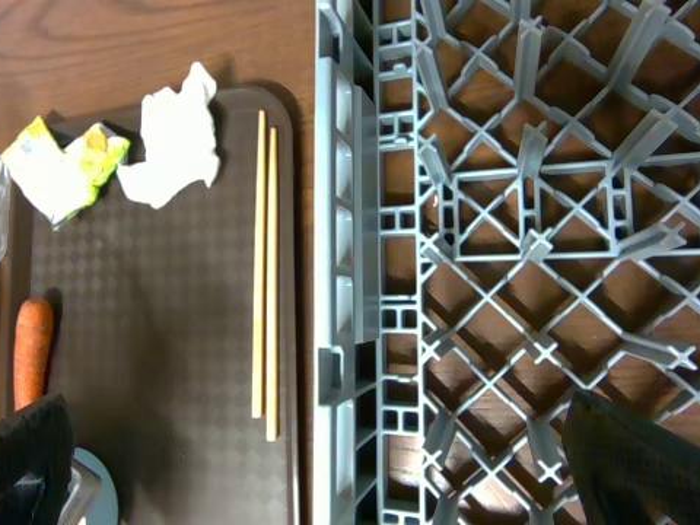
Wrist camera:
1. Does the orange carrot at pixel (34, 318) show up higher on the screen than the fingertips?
Yes.
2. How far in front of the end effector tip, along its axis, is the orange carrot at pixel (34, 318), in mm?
287 mm.
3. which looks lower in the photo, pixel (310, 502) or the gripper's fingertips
Pixel (310, 502).
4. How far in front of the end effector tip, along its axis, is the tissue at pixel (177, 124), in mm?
320 mm.
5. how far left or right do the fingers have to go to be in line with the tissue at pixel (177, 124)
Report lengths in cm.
12.0 cm left.
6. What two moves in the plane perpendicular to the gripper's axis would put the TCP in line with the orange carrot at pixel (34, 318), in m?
0.260 m left and 0.151 m down.
